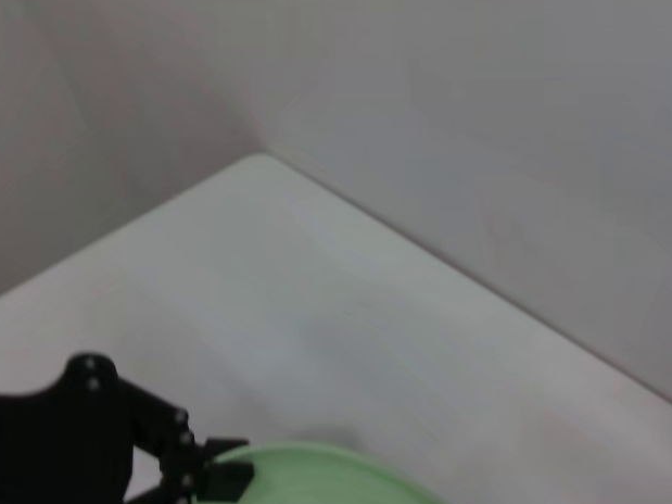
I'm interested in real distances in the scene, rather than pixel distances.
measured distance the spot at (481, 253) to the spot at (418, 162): 3.8 inches
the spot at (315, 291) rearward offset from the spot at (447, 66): 5.8 inches
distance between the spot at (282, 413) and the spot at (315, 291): 5.2 inches
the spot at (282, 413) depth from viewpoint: 20.6 inches
